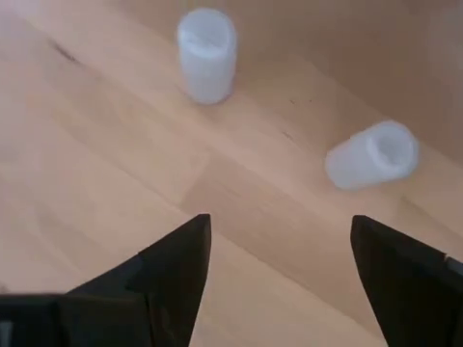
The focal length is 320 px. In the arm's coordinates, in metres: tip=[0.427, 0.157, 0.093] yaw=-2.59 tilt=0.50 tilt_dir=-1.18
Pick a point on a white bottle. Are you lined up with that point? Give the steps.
White bottle: at (206, 33)
Going straight down, the gripper lands at: (258, 222)
Offset right in the picture ≈ -0.033 m
Offset up in the picture ≈ 0.097 m
Picture right, in the arm's axes = (cos(yaw), sin(yaw)) = (cos(-2.59), sin(-2.59)) = (-0.852, -0.524)
Picture up, in the arm's axes = (-sin(yaw), cos(yaw)) = (0.524, -0.852)
Move = offset right × picture right + offset up × picture up = -0.033 × (-0.852, -0.524) + 0.097 × (0.524, -0.852) = (0.079, -0.065) m
Target = tip + move = (0.427, 0.157) + (0.079, -0.065) = (0.506, 0.092) m
Distance to move = √(0.079² + (-0.065)²) = 0.102 m
Lined up (within 0.02 m)? 0.102 ≥ 0.02, so no
